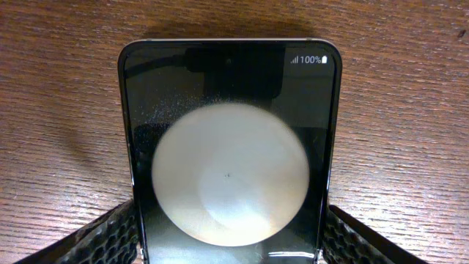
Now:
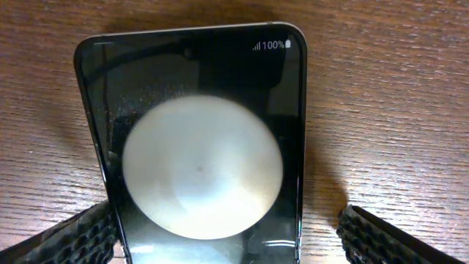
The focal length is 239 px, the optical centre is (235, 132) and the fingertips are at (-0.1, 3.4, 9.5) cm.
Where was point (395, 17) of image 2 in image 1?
[400, 53]
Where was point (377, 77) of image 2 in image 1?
[385, 108]
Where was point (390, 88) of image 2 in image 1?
[397, 118]
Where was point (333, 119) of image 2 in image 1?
[342, 146]
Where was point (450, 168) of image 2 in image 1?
[457, 194]
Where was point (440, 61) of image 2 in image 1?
[445, 93]
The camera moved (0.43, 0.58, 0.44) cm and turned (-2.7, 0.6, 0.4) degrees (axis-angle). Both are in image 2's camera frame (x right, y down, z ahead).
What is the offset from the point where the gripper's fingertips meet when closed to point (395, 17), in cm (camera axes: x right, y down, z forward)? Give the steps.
In image 1: (400, 53)
Lens distortion: small
With the camera's turn undone = (400, 53) rotated by (2.7, -0.6, -0.4) degrees = (398, 40)
Disparity in y = 40 - 17 = 23 px
Pixels from centre = 40 - 132 = -92 px
Depth = (focal length · move down - pixels from centre · move ahead) / disparity = (239 · 0.58 - (-92) · 0.44) / 23 = (138.62 - (-40.48)) / 23 = 179.1 / 23 = 7.8 cm
Right of the camera = (x - centre x) · depth / focal length = (395 - 235) · 7.8 / 239 = 5.2 cm
Down from the camera = (y - centre y) · depth / focal length = (17 - 132) · 7.8 / 239 = -3.8 cm
Offset = (right, down, depth) - fingertips = (5.2, -3.8, 7.8) - (-0.1, 3.4, 9.5) = (5.3, -7.2, -1.7) cm
Is that point where the fingertips would close? no
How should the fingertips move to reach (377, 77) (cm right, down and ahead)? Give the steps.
In image 1: (385, 108)
Lens distortion: small
With the camera's turn undone = (385, 108) rotated by (2.7, -0.6, -0.4) degrees = (382, 96)
Disparity in y = 96 - 77 = 19 px
Pixels from centre = 96 - 132 = -36 px
Depth = (focal length · move down - pixels from centre · move ahead) / disparity = (239 · 0.58 - (-36) · 0.44) / 19 = (138.62 - (-15.84)) / 19 = 154.46 / 19 = 8.1 cm
Right of the camera = (x - centre x) · depth / focal length = (377 - 235) · 8.1 / 239 = 4.8 cm
Down from the camera = (y - centre y) · depth / focal length = (77 - 132) · 8.1 / 239 = -1.9 cm
Offset = (right, down, depth) - fingertips = (4.8, -1.9, 8.1) - (-0.1, 3.4, 9.5) = (4.9, -5.3, -1.4) cm
Is that point where the fingertips would close? no
